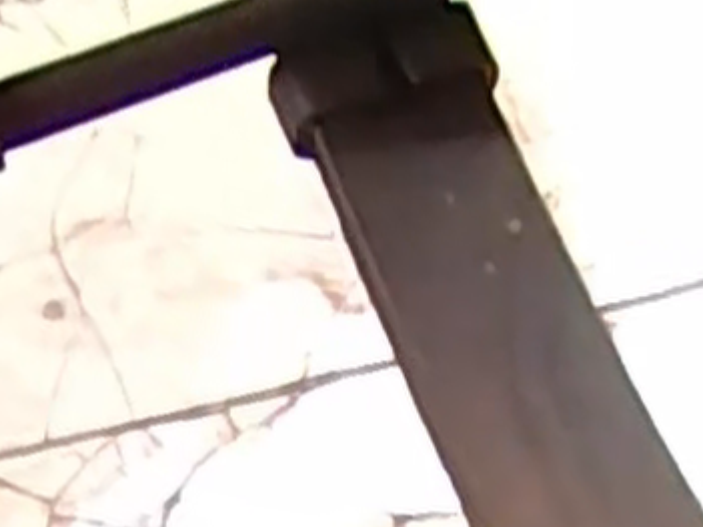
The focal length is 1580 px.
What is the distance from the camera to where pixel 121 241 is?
3.022 feet

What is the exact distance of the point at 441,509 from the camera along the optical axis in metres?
0.782

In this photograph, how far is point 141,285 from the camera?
3.016ft

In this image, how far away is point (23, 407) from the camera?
0.843 m

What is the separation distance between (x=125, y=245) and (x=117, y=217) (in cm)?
2.0

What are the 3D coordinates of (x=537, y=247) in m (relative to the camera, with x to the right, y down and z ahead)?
(0.062, -0.006, 0.527)

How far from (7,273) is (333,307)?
177mm

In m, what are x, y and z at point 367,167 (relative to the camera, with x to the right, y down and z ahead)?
(0.006, -0.031, 0.524)

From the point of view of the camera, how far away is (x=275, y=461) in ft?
2.683

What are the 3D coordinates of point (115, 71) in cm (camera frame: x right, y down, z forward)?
(-7.6, -6.2, 53.7)

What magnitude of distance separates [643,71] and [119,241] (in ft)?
1.031

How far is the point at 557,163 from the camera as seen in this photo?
96.5 cm

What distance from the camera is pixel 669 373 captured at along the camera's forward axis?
85.8 cm

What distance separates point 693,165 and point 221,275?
0.287m

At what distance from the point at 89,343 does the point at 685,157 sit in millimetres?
358

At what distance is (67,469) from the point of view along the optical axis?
0.837m

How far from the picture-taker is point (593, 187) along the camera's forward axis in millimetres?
990

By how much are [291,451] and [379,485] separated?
2.17 inches
